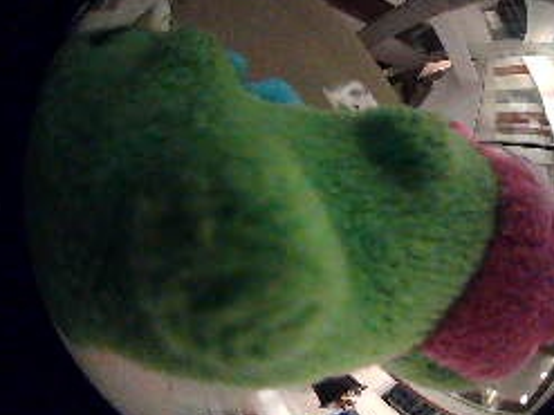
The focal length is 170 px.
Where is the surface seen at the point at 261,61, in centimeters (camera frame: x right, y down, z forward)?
(-3.9, -21.4, 20.5)

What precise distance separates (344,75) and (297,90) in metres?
0.106

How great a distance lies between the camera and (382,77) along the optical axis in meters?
0.253

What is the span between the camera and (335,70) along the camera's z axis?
0.230 metres

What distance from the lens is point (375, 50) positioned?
3.055m

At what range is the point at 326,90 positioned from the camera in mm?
238

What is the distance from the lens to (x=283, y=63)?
21.2 cm

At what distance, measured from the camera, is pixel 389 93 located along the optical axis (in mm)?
267

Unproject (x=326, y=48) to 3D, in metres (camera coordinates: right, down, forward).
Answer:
(0.067, -0.284, 0.214)

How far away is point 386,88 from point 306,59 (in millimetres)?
203

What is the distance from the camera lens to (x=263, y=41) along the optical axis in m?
0.194

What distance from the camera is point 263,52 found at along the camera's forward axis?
0.201m

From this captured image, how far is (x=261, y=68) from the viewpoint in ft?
0.683

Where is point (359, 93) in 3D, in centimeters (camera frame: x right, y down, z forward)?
(14.7, -22.1, 25.3)
